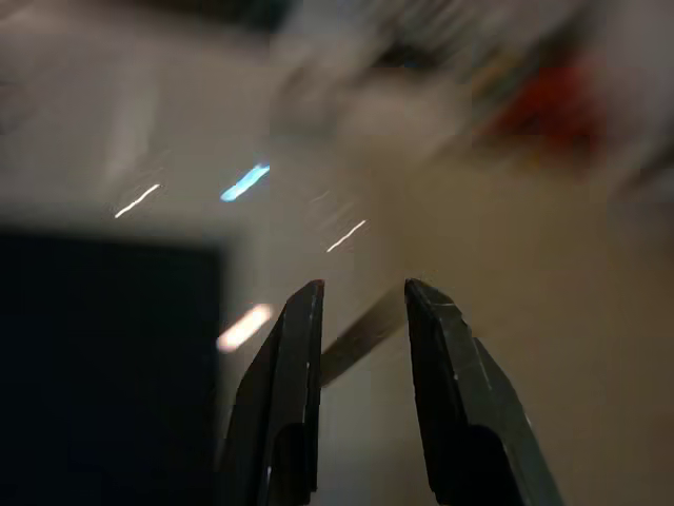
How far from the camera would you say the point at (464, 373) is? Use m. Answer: 0.074 m
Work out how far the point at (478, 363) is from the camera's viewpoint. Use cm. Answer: 7.7 cm
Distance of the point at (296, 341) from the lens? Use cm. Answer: 8.1 cm
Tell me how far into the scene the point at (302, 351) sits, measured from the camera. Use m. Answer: 0.078 m
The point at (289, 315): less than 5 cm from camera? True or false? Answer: False
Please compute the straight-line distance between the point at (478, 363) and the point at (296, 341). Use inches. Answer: 1.4 in
